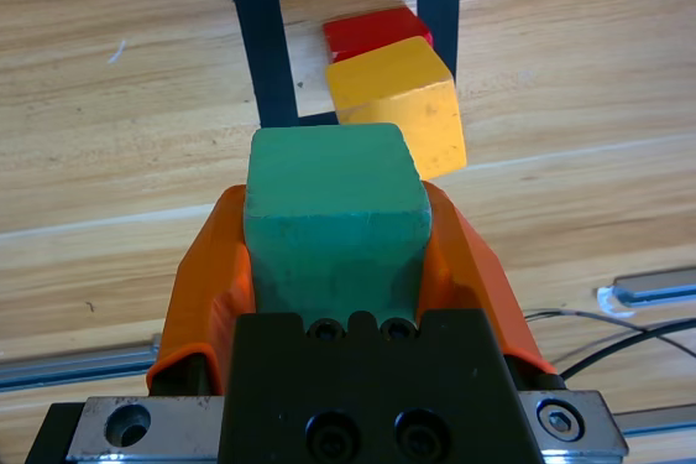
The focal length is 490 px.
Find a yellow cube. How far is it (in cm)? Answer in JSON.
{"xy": [396, 105], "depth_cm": 16.3}
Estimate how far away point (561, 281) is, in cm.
33.6
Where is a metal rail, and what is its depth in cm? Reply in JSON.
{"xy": [42, 366], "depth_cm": 34.5}
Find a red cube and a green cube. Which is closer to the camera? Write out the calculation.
Red cube: pixel (376, 32), depth ~ 20.4 cm
Green cube: pixel (333, 219), depth ~ 10.7 cm
Comparison: 10.7 < 20.4
Closer: green cube
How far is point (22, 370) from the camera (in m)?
0.35
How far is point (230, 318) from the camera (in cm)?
9.8
